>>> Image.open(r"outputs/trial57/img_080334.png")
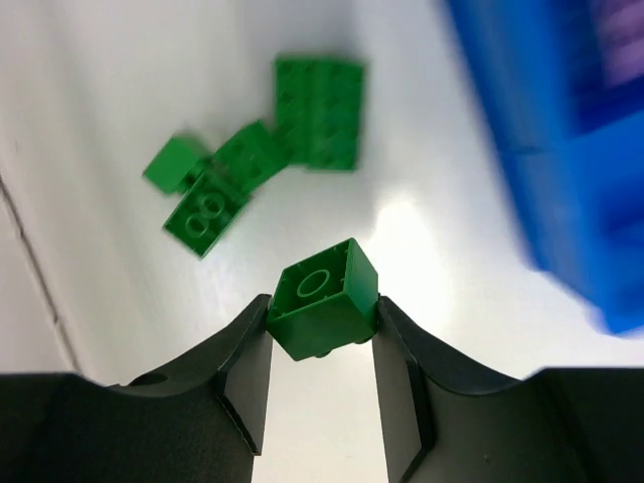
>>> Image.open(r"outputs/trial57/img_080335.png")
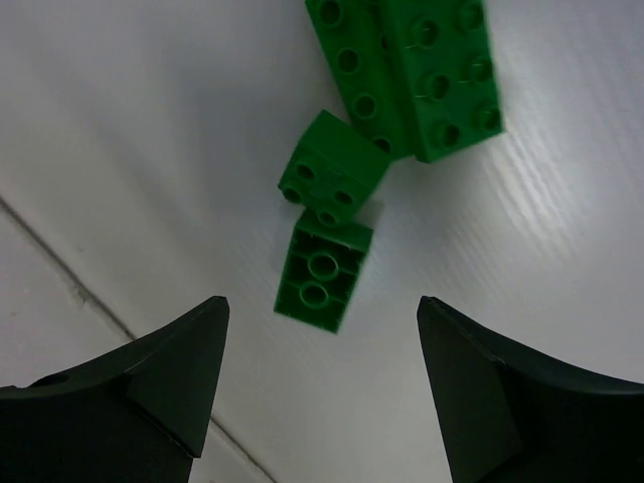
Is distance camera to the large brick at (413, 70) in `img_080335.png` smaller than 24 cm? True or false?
true
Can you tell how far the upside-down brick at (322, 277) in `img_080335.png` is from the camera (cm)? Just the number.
16.5
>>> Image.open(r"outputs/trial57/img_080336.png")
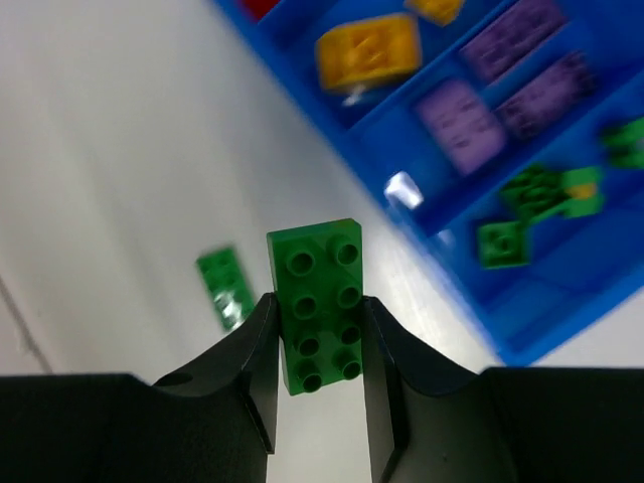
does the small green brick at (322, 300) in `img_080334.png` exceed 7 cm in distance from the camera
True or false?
true
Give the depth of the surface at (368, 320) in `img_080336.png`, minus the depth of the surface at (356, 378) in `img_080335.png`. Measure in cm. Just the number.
-10.6
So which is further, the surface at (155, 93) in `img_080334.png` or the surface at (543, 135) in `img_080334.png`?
surface at (155, 93) in `img_080334.png`
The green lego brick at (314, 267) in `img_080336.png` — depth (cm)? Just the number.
12.4
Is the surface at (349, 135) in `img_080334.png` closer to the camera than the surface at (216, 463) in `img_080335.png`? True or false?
true
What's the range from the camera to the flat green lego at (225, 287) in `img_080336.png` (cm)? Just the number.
31.1
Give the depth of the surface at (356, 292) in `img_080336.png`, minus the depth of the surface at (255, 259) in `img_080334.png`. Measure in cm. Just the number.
-13.1
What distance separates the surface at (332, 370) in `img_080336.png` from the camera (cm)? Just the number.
13.6
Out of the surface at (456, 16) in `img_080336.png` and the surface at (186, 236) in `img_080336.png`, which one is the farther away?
surface at (186, 236) in `img_080336.png`
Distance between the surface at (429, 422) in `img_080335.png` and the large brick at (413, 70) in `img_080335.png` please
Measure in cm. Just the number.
18.7
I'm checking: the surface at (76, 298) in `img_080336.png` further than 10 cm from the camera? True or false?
true
